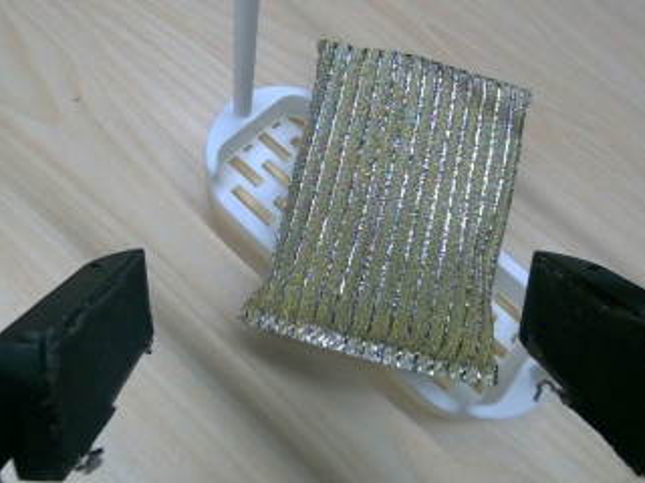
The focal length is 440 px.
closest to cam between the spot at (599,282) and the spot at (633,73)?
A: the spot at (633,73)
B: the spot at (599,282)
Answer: B
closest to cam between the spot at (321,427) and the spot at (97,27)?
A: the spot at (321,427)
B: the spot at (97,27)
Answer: A
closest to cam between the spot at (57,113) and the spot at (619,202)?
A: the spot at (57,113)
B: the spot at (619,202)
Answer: A
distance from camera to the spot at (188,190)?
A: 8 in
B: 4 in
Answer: A
